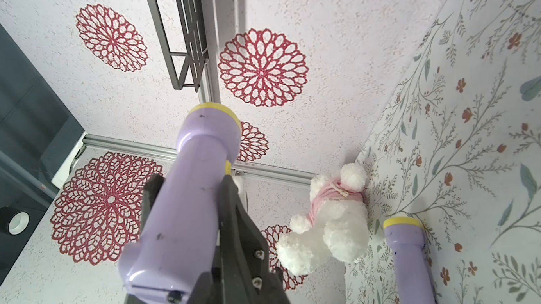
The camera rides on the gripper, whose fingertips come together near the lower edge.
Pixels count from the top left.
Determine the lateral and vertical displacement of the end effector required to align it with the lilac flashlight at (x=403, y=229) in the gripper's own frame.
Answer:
right: 0.220 meters / down: 0.169 meters
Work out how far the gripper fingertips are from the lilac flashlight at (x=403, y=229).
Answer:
0.343 meters
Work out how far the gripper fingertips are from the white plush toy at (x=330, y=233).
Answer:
0.407 meters
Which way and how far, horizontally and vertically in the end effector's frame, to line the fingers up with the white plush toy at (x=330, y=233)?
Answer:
right: 0.159 meters / down: 0.250 meters
